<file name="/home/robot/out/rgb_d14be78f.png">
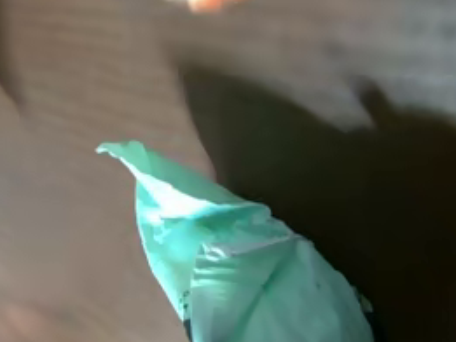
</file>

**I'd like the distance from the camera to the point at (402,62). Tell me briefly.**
Approximately 6.9 cm.

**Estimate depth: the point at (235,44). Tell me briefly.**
Its depth is about 8.8 cm.

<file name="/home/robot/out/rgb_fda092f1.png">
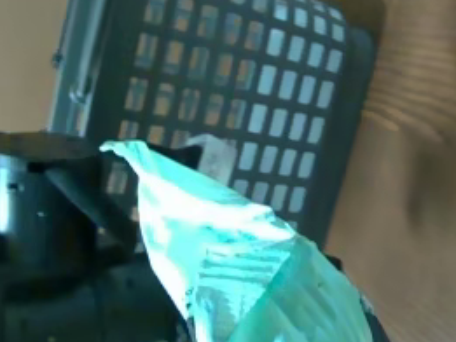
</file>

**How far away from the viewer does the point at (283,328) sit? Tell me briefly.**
Approximately 7.9 cm.

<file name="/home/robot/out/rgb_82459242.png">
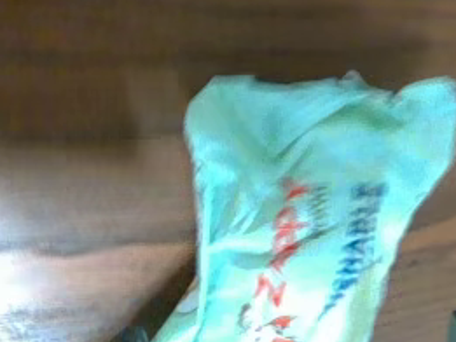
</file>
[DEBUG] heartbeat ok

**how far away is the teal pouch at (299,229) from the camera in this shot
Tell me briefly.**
Its depth is about 12.6 cm.

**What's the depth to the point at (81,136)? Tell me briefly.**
Looks like 12.4 cm.

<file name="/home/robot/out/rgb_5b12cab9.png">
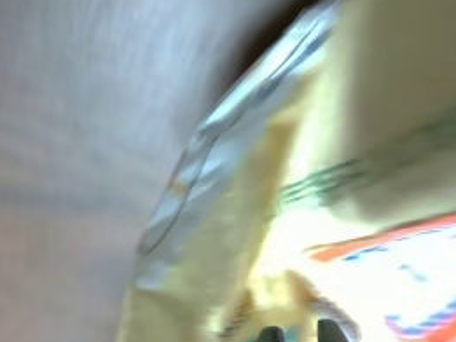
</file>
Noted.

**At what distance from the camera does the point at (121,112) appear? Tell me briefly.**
15.7 cm, roughly.

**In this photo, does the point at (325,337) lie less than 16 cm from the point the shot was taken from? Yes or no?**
yes

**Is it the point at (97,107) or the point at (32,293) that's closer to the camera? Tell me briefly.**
It looks like the point at (97,107) is nearer.

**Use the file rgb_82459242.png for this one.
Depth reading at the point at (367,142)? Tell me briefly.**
Maybe 12.5 cm.

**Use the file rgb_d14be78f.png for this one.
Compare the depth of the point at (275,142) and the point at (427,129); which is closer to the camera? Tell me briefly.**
Looks like the point at (427,129).

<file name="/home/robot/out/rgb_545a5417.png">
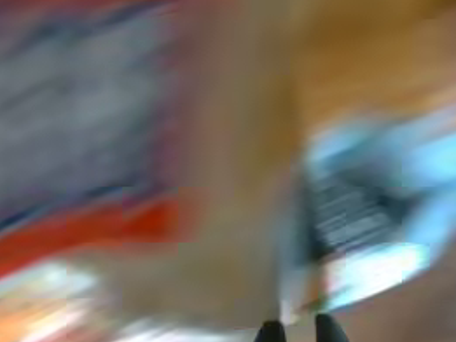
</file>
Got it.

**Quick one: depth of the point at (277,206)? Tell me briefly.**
Roughly 13.1 cm.

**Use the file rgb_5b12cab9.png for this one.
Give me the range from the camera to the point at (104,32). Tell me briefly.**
The camera is 14.2 cm from the point at (104,32).

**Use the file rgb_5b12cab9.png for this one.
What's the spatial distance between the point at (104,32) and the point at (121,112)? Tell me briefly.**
Approximately 2.4 cm.

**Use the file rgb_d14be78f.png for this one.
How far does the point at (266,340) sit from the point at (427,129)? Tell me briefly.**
Looks like 3.5 cm.

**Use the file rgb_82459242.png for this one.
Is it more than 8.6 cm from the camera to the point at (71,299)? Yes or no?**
yes

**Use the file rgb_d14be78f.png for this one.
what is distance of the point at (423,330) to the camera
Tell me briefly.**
Its depth is about 9.0 cm.

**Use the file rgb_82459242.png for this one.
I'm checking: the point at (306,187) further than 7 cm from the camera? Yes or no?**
yes

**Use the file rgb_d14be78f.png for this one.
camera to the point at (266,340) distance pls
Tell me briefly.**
Its depth is about 7.4 cm.

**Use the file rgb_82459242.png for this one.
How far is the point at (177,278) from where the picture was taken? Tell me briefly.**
14.4 cm.

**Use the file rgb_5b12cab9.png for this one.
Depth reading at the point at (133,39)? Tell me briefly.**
Roughly 14.1 cm from the viewpoint.

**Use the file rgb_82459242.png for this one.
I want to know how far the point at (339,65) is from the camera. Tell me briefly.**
It's 14.4 cm away.

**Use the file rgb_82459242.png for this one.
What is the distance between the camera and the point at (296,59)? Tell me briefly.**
Roughly 13.8 cm.

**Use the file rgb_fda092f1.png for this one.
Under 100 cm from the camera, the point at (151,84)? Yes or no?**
yes

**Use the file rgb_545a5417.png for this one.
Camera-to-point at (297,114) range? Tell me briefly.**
11.6 cm from the camera.

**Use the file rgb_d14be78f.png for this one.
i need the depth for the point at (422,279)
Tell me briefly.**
8.5 cm or so.

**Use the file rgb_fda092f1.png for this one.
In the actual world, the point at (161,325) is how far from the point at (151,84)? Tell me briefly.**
I get 21.5 cm.

